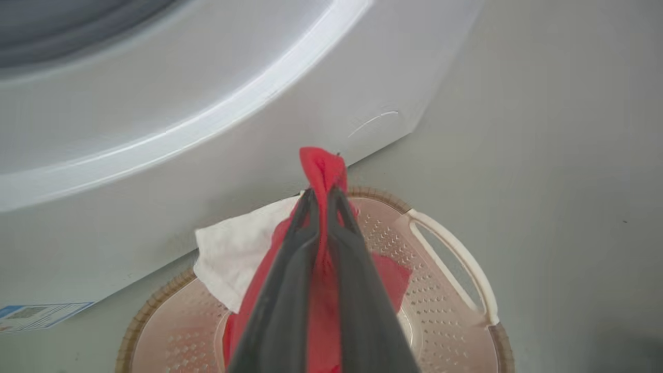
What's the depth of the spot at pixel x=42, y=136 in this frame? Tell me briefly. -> 155 millimeters from the camera.
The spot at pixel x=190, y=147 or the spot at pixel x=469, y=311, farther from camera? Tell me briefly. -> The spot at pixel x=469, y=311.
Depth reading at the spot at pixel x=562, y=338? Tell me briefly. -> Roughly 344 millimeters from the viewpoint.
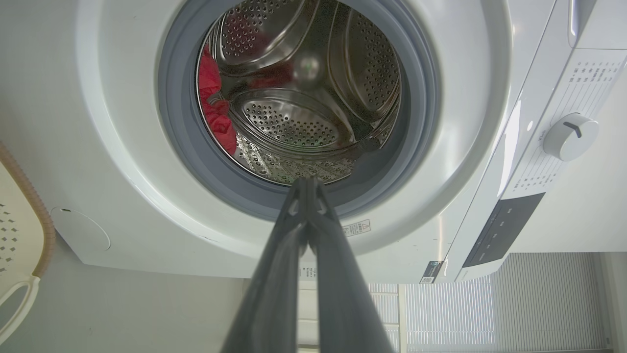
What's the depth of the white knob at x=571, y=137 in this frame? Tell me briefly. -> 270 millimeters from the camera.
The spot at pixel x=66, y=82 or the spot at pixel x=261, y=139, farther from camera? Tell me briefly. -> The spot at pixel x=261, y=139.
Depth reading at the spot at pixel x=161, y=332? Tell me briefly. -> Roughly 759 millimeters from the viewpoint.
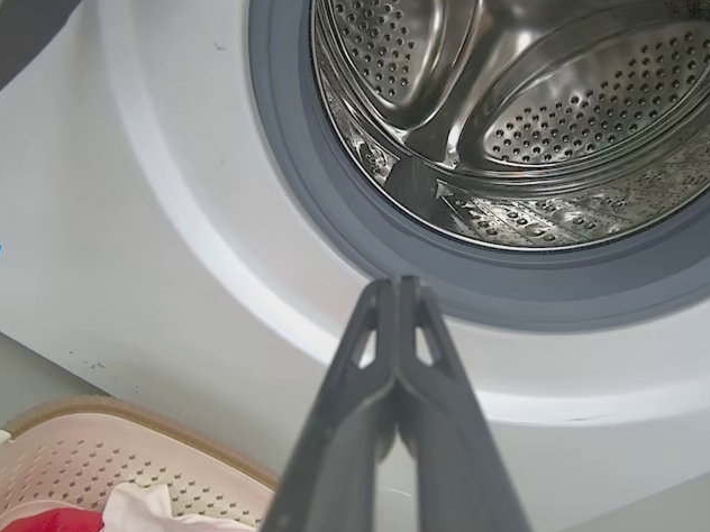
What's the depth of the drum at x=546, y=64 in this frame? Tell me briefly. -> 642 millimeters from the camera.
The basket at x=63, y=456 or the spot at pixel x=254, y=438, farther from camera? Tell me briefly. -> The spot at pixel x=254, y=438.
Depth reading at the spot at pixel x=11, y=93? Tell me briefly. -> Roughly 362 millimeters from the viewpoint.
